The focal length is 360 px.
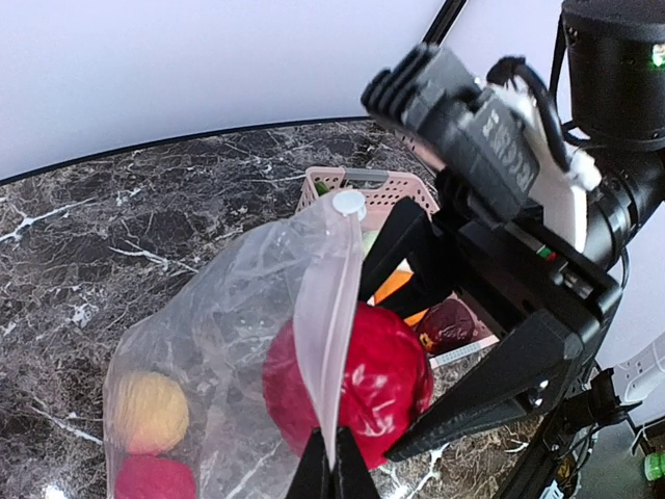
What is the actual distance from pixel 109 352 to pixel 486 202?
0.374 metres

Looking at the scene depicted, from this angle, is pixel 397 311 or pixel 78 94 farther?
pixel 78 94

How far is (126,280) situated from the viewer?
0.371m

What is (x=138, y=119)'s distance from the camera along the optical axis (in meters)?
0.487

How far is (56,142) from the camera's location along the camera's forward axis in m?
0.413

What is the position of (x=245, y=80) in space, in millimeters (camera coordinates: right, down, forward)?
(-134, -293, 558)

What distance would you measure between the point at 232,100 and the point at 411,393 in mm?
589

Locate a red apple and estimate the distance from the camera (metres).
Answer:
(376, 374), 0.115 metres

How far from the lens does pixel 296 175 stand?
22.98 inches

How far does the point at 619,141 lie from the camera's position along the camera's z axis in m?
0.111

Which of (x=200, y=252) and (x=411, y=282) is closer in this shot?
(x=411, y=282)

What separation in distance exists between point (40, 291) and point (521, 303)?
17.54 inches

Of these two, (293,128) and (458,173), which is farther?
(293,128)

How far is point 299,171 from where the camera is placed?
59.3 cm

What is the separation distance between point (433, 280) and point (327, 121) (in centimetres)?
62.0

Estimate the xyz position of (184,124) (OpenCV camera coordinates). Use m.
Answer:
(-0.237, -0.216, 0.552)

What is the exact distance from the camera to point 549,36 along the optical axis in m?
0.514

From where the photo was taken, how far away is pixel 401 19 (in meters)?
0.620
